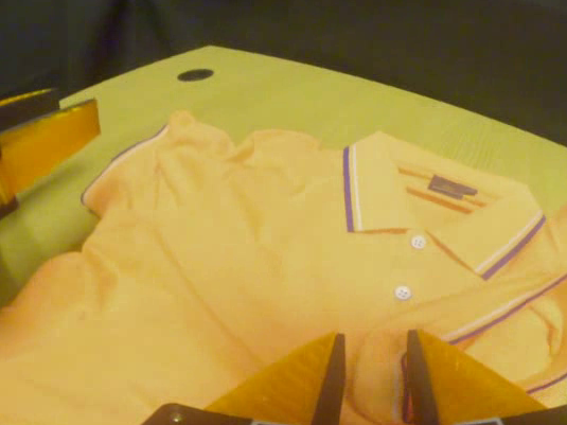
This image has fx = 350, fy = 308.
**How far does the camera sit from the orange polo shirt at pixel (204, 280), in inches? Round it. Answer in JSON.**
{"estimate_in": 7}

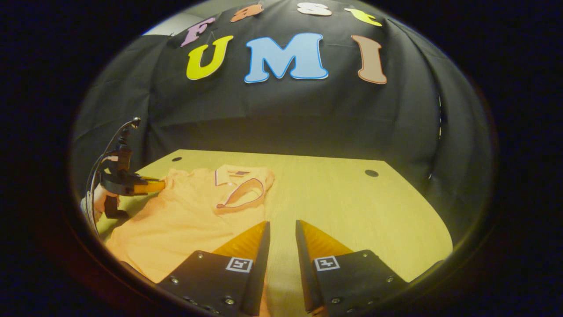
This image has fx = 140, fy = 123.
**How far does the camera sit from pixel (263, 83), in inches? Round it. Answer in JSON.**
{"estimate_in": 19}

